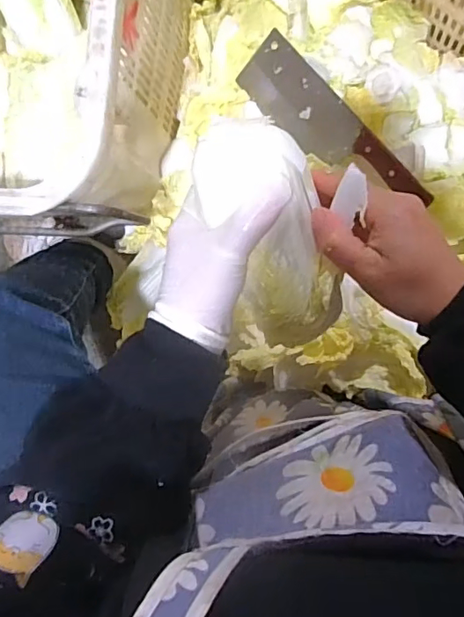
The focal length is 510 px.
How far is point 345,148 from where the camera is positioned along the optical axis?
0.624 metres

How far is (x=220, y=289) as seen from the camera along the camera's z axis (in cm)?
29.9

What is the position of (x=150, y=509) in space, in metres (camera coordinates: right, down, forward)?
(-0.045, 0.111, 0.285)

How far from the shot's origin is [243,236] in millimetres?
286

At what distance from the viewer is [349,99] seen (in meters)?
0.631

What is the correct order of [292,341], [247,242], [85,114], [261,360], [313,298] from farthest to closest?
[261,360] > [85,114] > [292,341] > [313,298] > [247,242]

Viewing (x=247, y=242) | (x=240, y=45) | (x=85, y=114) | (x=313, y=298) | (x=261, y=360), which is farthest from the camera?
(x=240, y=45)

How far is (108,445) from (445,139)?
564 millimetres

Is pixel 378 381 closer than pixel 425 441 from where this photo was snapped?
No

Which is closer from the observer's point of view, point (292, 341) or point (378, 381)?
point (292, 341)

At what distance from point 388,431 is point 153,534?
0.548 ft

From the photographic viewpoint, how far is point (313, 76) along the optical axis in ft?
2.025

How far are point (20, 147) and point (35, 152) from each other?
0.090 ft

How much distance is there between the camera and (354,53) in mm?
638

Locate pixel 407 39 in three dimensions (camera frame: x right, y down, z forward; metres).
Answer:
(0.218, -0.334, 0.621)

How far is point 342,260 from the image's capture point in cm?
29.3

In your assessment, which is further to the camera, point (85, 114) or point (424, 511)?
point (85, 114)

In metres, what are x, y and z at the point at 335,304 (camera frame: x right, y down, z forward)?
(0.068, -0.003, 0.333)

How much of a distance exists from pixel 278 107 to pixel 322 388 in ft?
1.185

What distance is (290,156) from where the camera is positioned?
293 mm

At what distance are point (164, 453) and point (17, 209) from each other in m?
0.263

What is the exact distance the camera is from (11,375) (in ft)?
1.272

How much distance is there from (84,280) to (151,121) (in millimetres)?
202
